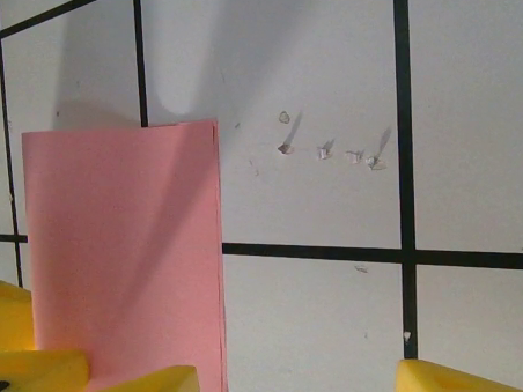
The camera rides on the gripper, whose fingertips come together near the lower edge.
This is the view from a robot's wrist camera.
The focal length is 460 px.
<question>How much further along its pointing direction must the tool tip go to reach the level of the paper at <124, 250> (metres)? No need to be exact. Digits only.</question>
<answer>0.09</answer>
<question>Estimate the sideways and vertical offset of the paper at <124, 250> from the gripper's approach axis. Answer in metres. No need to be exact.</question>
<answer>0.07 left and 0.02 down</answer>
